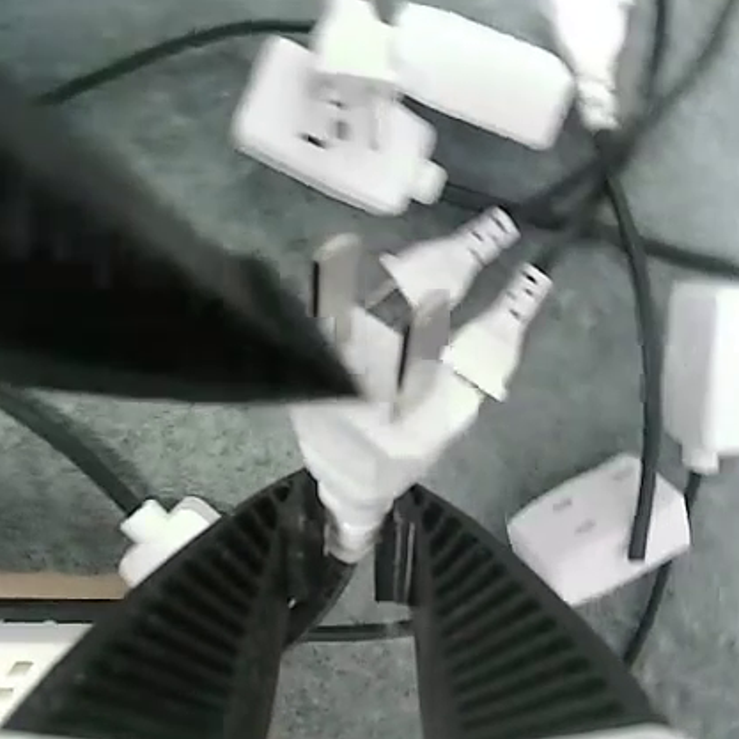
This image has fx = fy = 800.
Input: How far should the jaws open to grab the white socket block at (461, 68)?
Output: Approx. 24 mm
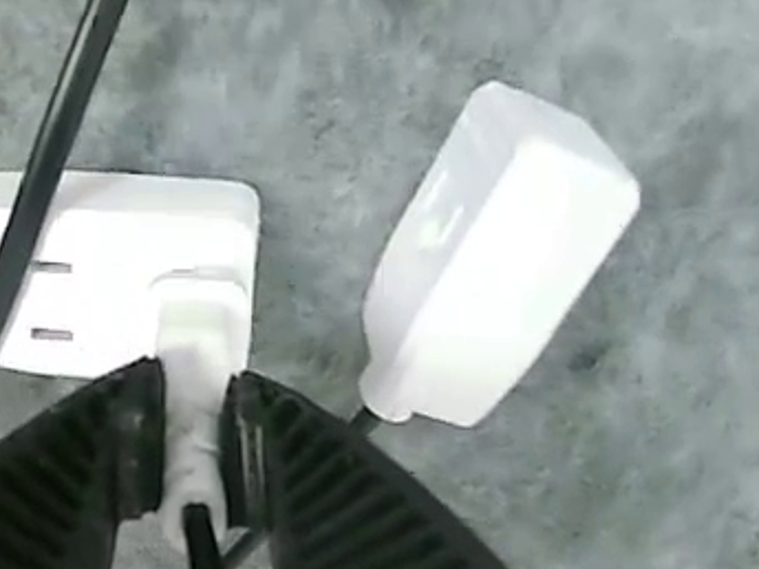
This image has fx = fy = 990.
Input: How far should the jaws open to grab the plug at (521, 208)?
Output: Approx. 31 mm
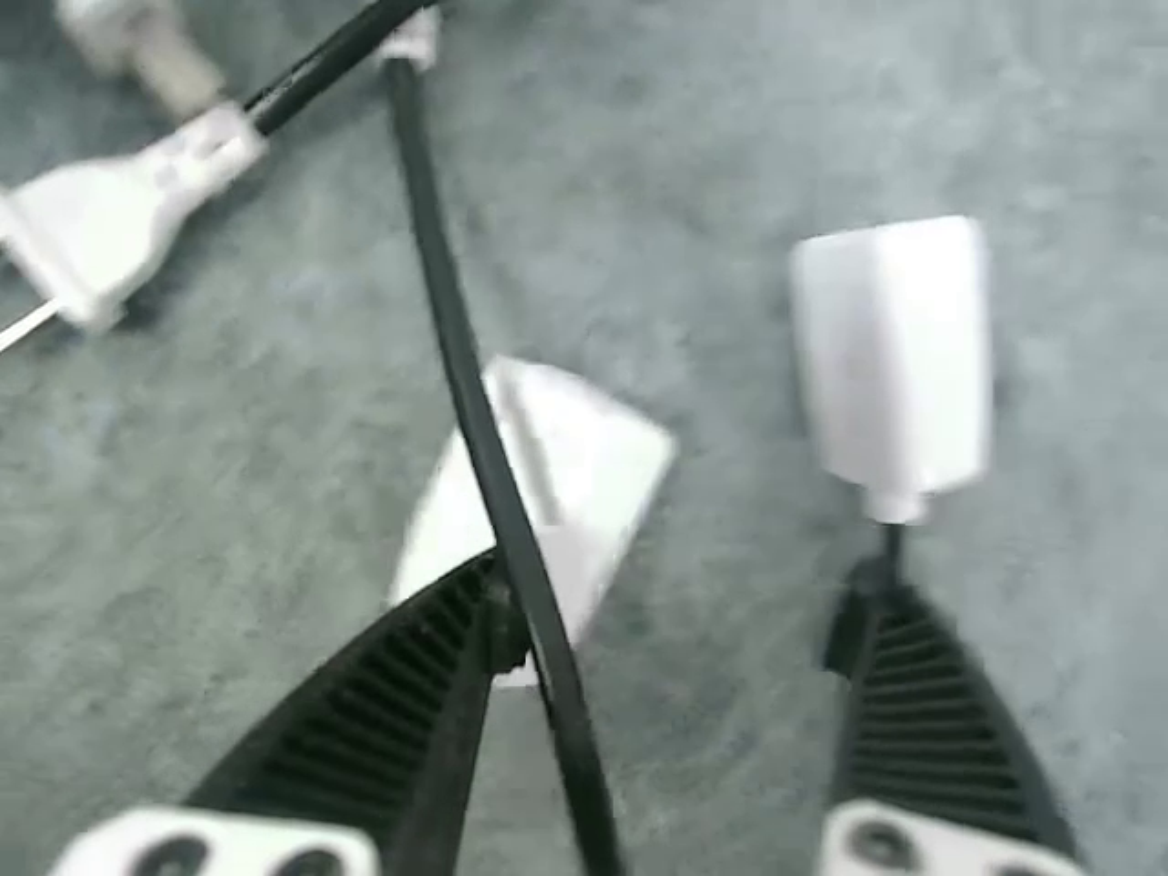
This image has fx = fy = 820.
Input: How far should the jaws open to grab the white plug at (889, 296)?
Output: Approx. 34 mm
